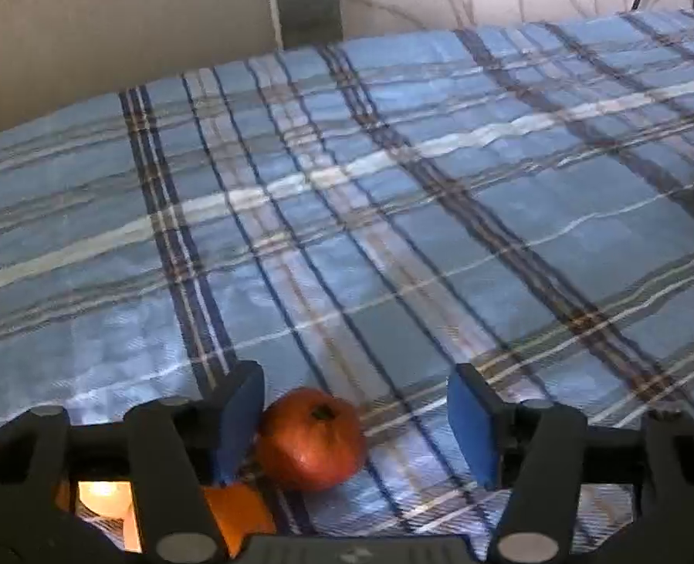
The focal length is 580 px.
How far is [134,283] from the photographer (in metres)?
0.237

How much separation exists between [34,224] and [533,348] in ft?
0.802

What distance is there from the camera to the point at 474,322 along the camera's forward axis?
0.206 metres

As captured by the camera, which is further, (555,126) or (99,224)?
(555,126)

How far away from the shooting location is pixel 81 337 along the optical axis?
0.708 feet

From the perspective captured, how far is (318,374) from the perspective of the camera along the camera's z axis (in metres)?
0.195

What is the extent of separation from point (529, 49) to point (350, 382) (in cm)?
31.0

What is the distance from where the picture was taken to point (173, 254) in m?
0.250

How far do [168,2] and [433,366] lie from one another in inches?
13.89

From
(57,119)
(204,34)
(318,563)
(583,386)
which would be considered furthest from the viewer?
(204,34)

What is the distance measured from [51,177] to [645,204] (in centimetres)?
30.6

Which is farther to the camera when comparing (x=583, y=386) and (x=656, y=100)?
(x=656, y=100)

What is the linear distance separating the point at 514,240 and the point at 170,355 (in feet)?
0.481

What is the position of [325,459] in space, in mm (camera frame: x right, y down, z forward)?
(-6, 45, 143)

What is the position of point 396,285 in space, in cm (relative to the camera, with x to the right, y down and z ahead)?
(1.9, 0.1, 22.4)

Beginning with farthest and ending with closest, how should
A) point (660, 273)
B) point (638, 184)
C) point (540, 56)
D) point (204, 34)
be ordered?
point (204, 34) > point (540, 56) > point (638, 184) > point (660, 273)

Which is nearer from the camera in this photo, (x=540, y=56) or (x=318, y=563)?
(x=318, y=563)

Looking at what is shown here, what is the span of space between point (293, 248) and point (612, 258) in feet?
0.444

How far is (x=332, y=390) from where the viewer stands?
7.45 inches

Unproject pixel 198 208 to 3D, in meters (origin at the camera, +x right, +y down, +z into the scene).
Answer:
(-0.072, -0.035, 0.273)

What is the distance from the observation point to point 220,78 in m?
0.325

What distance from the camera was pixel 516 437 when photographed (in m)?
0.102

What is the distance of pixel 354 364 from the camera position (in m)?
0.197
